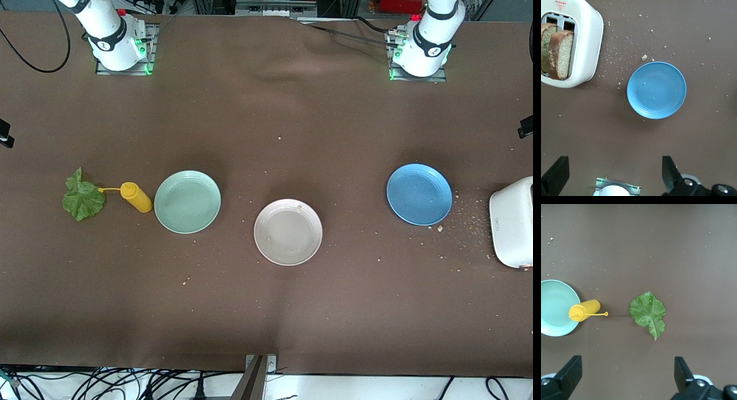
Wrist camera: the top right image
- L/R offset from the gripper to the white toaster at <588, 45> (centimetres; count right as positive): -8.3
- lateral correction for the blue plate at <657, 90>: right
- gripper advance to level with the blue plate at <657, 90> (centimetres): 39.1
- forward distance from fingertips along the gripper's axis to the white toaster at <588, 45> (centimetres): 24.7
